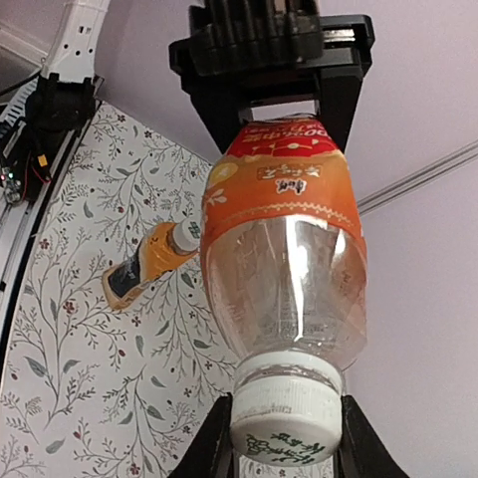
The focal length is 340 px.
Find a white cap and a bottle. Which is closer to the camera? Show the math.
White cap: at (285, 415), depth ≈ 7.1 cm
Bottle: at (283, 249), depth ≈ 10.3 cm
Compare the depths: 7.1 < 10.3
Closer: white cap
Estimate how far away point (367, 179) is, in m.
0.874
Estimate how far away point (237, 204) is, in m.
0.112
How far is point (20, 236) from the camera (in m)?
0.358
